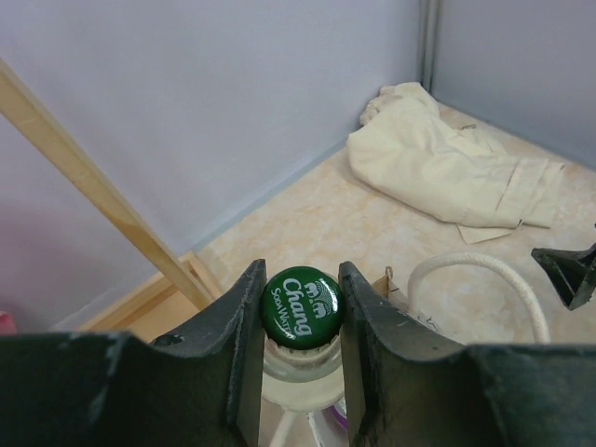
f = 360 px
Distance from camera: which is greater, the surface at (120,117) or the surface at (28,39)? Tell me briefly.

I think the surface at (120,117).

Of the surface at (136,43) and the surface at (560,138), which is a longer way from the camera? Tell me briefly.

Farther: the surface at (560,138)

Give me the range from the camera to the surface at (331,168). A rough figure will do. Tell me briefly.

I'd estimate 70 centimeters.

